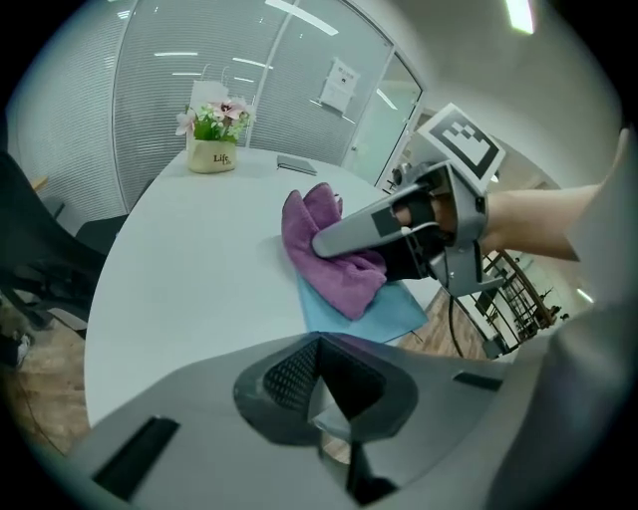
In this picture, how far from the camera is point [431, 266]? [inches] Answer in a sentence. -> Point [431, 266] lies at roughly 4.5 inches from the camera.
In this image, which is closer: the notebook at pixel [374, 311] or point [449, 177]? Answer in a sentence. -> Looking at the notebook at pixel [374, 311] and point [449, 177], the camera sits closer to point [449, 177].
How far off is the cloth at pixel [333, 280] from whoever took this picture? [inches] Answer in a sentence. -> From where the picture was taken, the cloth at pixel [333, 280] is about 5.4 inches away.
Which of these two is further from the camera: point [334, 178], point [340, 127]? Answer in a sentence. -> Between point [334, 178] and point [340, 127], the object deeper in the scene is point [340, 127].
Assess if point [442, 256] is at a larger distance from the camera than point [453, 189]. -> yes
What's the depth of point [323, 285] in this frame? [inches] Answer in a sentence. -> From where the picture was taken, point [323, 285] is about 5.4 inches away.
What is the distance between the cloth at pixel [333, 280] and the notebook at pixel [374, 311], measured point to point? [inches] Answer in a sentence. -> The distance of the cloth at pixel [333, 280] from the notebook at pixel [374, 311] is about 2.3 inches.
